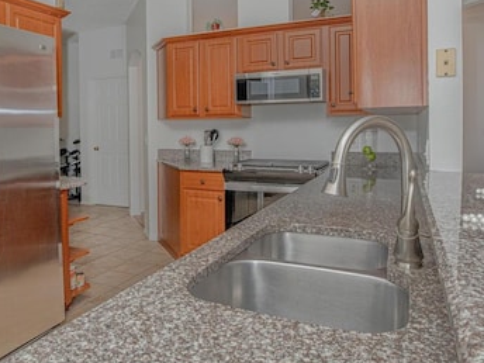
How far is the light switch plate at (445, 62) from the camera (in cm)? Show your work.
Edge pixels: (445, 48), (445, 77)
Real size ≈ 13.6 cm
Apparent size = 77 - 48 = 29 px
Focal length ≈ 420 px
Depth = focal length * real size / apparent size = 420 * 13.6 / 29 = 197.0 cm
